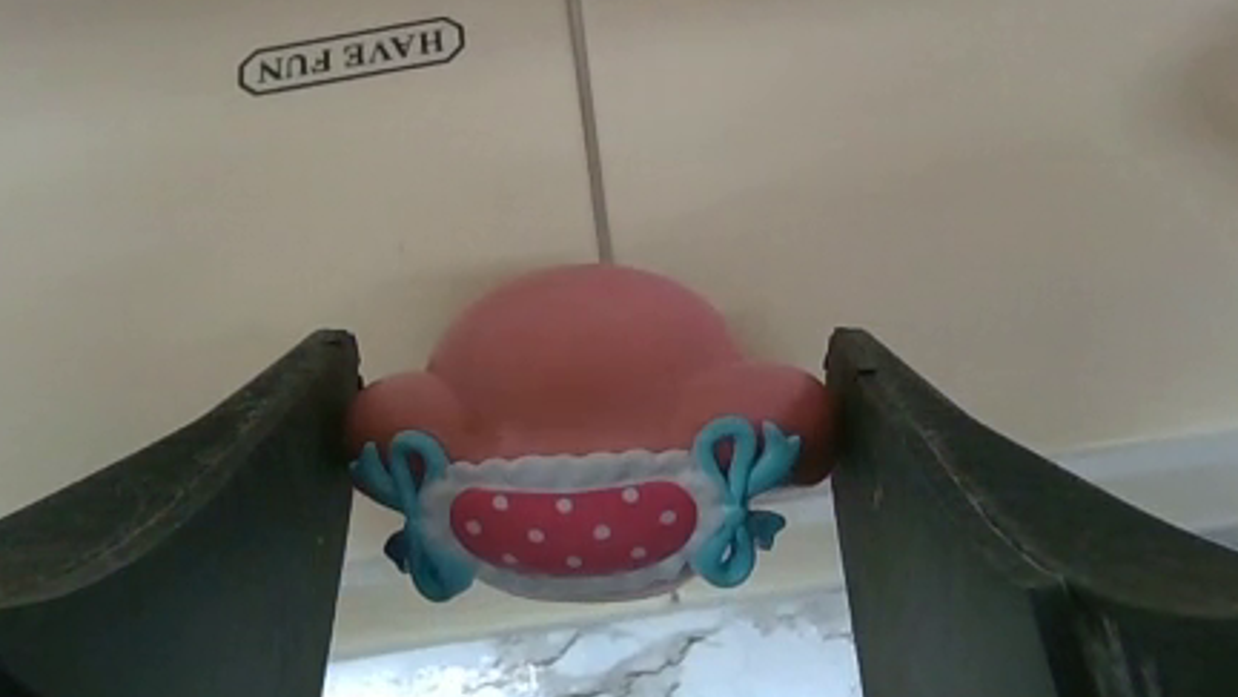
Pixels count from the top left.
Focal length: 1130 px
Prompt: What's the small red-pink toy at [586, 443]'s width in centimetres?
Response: 5.6 centimetres

